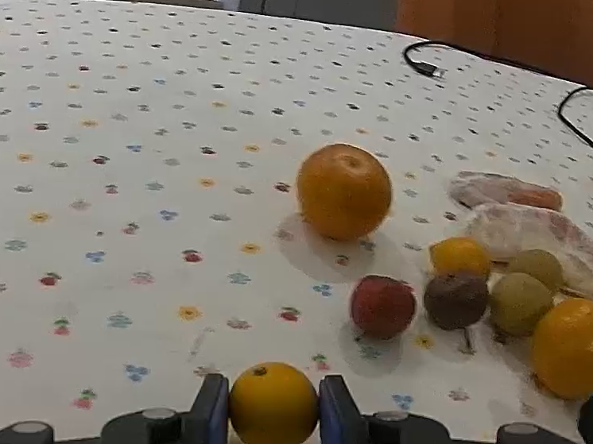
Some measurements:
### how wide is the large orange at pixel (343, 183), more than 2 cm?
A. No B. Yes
B. Yes

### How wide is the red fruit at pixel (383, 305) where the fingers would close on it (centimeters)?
2.4 cm.

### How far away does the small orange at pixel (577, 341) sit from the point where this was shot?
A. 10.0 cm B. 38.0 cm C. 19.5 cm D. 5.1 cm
C. 19.5 cm

